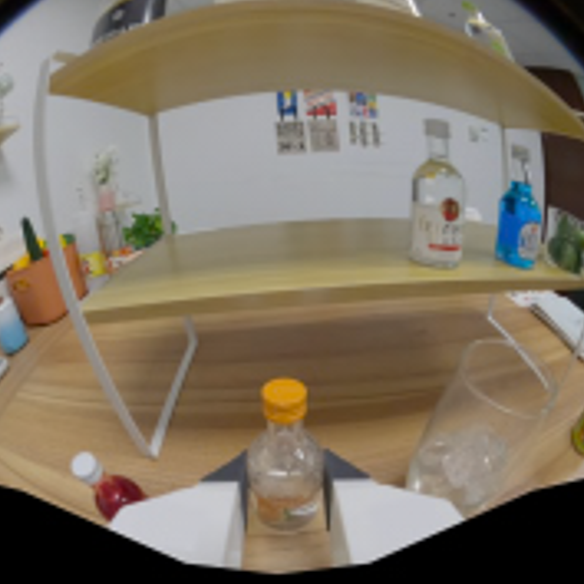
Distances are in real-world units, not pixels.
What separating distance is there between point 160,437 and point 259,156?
72.73 inches

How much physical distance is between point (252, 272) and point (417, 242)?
108 mm

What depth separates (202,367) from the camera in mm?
340

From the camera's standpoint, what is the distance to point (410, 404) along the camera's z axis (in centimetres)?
26.3

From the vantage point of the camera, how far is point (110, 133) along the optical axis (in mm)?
1202

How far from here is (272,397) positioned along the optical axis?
9.5cm

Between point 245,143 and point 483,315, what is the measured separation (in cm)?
176.7

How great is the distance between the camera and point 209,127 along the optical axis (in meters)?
1.65

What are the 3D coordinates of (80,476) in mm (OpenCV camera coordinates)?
(-114, 98, 98)

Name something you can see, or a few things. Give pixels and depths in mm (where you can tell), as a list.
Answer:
- orange pot [37,288]: 436 mm
- small red bottle [103,489]: 112 mm
- wooden table [354,364]: 332 mm
- red label [437,202]: 152 mm
- blue bottle [519,226]
- white-framed shelf [321,259]: 195 mm

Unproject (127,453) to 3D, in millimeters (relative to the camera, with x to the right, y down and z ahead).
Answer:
(-160, 155, 214)

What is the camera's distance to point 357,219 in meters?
0.32

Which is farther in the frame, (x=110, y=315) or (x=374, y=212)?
(x=374, y=212)

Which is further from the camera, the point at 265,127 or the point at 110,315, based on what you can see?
the point at 265,127

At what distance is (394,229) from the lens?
0.28 m

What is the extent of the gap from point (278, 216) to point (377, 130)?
94.5 cm

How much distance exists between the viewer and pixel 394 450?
21.5cm

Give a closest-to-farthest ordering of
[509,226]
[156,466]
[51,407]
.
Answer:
[509,226] < [156,466] < [51,407]
